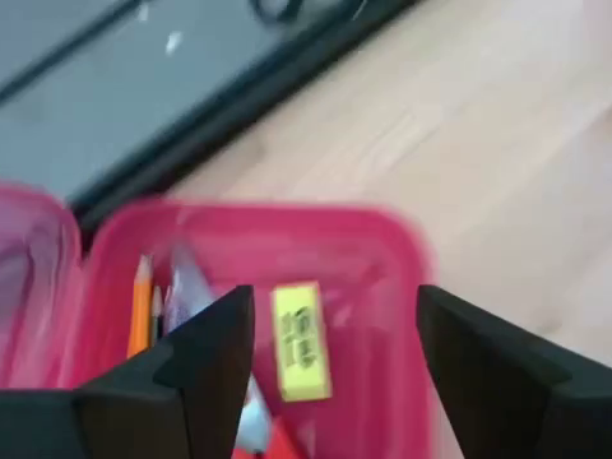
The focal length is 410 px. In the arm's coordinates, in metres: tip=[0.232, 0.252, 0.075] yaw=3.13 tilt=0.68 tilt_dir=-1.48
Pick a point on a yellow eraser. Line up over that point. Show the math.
Yellow eraser: at (304, 378)
Spot straight below the gripper: (338, 334)
Error right in the image ~ -0.016 m
Error up in the image ~ -0.019 m
Image right, in the arm's axes = (cos(yaw), sin(yaw)) = (cos(3.13), sin(3.13)) = (-1.000, 0.012)
Image up, in the arm's axes = (-sin(yaw), cos(yaw)) = (-0.012, -1.000)
Move = error right * image right + error up * image up = -0.016 * (-1.000, 0.012) + (-0.019) * (-0.012, -1.000) = (0.016, 0.019) m
Goal = tip + move = (0.232, 0.252) + (0.016, 0.019) = (0.248, 0.271) m
Distance to move = sqrt(0.016**2 + 0.019**2) = 0.025 m
Lined up before the move (within 0.02 m)? 0.025 >= 0.02, so no
